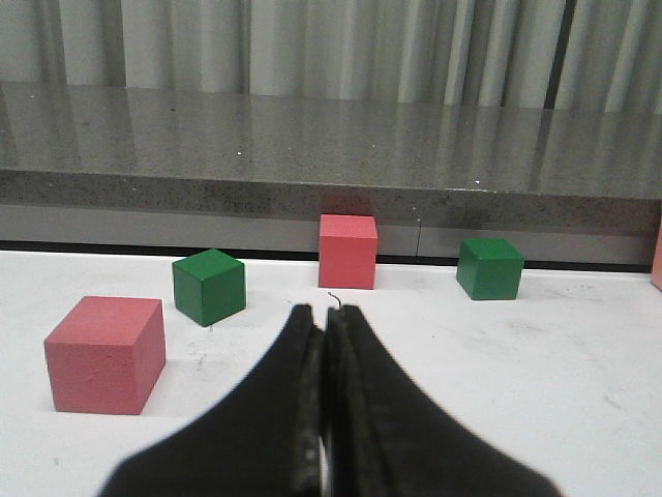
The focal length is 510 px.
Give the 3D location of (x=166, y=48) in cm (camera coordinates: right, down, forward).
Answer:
(-36.5, -39.0, 112.5)

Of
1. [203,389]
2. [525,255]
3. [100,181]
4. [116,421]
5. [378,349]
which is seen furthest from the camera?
[525,255]

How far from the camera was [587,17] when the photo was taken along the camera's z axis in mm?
1104

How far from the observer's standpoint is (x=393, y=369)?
90mm

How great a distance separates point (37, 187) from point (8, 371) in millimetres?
240

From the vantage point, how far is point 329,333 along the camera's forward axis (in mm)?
122

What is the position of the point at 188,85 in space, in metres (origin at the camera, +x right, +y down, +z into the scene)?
(-0.324, -0.317, 1.154)

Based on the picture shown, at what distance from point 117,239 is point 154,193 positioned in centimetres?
8.0

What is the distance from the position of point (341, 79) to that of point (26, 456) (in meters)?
0.979

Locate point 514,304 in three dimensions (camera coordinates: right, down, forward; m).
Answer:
(0.187, 0.081, 0.523)

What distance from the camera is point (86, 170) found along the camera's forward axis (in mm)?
562

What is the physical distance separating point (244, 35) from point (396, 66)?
1.139ft

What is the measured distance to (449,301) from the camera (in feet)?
1.717

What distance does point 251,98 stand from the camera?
108.0 centimetres

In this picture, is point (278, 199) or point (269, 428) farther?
point (278, 199)

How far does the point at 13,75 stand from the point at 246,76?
50.7 cm

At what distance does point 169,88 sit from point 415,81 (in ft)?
1.821

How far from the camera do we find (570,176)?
2.082 feet

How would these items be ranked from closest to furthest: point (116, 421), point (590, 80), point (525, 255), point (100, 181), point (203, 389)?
point (116, 421) → point (203, 389) → point (100, 181) → point (525, 255) → point (590, 80)

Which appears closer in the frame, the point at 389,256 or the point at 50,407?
the point at 50,407

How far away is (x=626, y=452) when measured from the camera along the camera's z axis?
0.347 metres

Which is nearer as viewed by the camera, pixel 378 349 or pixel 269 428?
pixel 269 428

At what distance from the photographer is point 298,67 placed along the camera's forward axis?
1.158m
